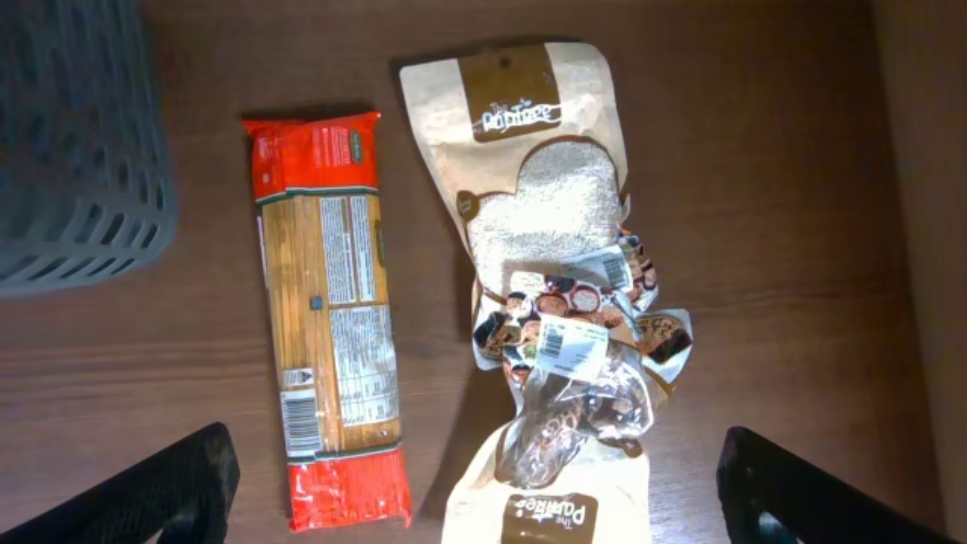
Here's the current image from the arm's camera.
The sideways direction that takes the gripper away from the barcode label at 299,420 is right.
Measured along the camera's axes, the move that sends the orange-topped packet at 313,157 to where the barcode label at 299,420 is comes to 6 mm to the left, 180 mm down and 10 mm back.
